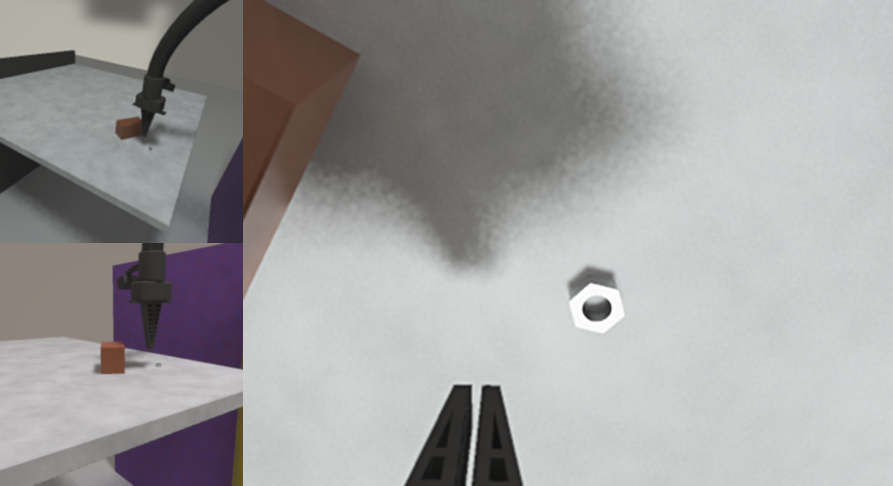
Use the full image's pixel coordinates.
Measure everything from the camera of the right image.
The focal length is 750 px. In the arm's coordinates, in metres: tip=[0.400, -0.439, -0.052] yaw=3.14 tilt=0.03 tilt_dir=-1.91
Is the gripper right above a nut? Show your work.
Nut: at (600, 315)
Where the gripper would land: (486, 309)
Gap right in the picture ≈ 0.030 m
Gap up in the picture ≈ 0.000 m
Picture right, in the arm's axes = (cos(yaw), sin(yaw)) = (cos(3.14), sin(3.14)) = (-1.000, 0.002)
Picture up, in the arm's axes = (-sin(yaw), cos(yaw)) = (-0.002, -1.000)
Move = gap right · picture right + gap up · picture up = 0.030 · (-1.000, 0.002) + 0.000 · (-0.002, -1.000) = (-0.030, 0.000) m
Target = tip + move = (0.400, -0.439) + (-0.030, 0.000) = (0.370, -0.439) m
Length of the move = √((-0.030)² + 0.000²) = 0.030 m
Lined up (within 0.02 m)? 0.030 ≥ 0.02, so no
